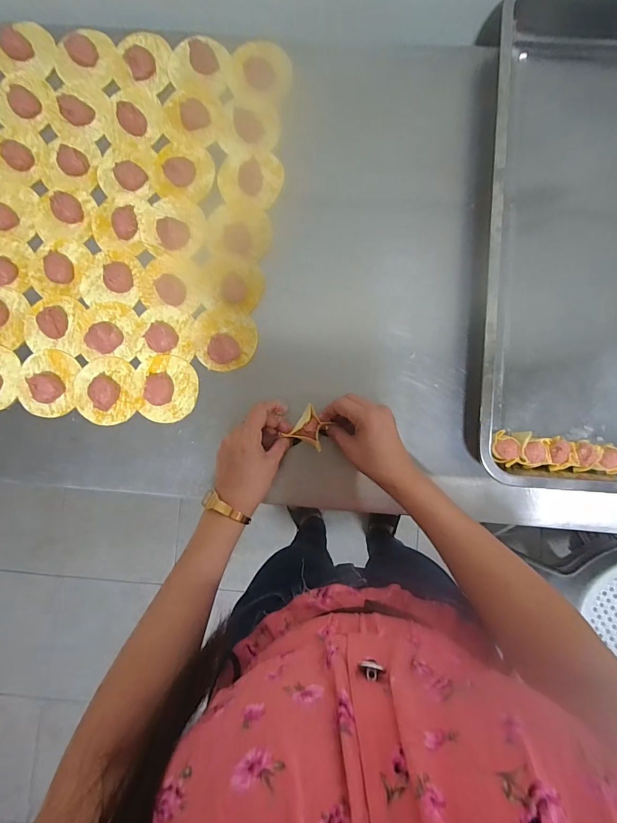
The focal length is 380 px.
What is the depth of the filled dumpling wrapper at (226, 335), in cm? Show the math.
Edges: (224, 307), (224, 371)
Physical span ≈ 8.0 cm
Span in pixels = 371 - 307 = 64 px
Distance from the camera = focal length · physical span / span in pixels = 380 · 8.0 / 64 = 47.5 cm
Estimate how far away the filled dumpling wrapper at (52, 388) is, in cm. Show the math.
Edges: (48, 349), (48, 418)
Physical span ≈ 8.4 cm
Span in pixels = 418 - 349 = 69 px
Distance from the camera = focal length · physical span / span in pixels = 380 · 8.4 / 69 = 46.3 cm
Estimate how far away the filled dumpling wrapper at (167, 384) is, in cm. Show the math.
Edges: (167, 354), (167, 423)
Physical span ≈ 8.5 cm
Span in pixels = 423 - 354 = 69 px
Distance from the camera = focal length · physical span / span in pixels = 380 · 8.5 / 69 = 46.8 cm
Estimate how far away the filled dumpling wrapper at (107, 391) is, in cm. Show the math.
Edges: (109, 356), (108, 425)
Physical span ≈ 8.6 cm
Span in pixels = √((109 - 108)² + (425 - 356)²) = 69 px
Distance from the camera = focal length · physical span / span in pixels = 380 · 8.6 / 69 = 47.4 cm
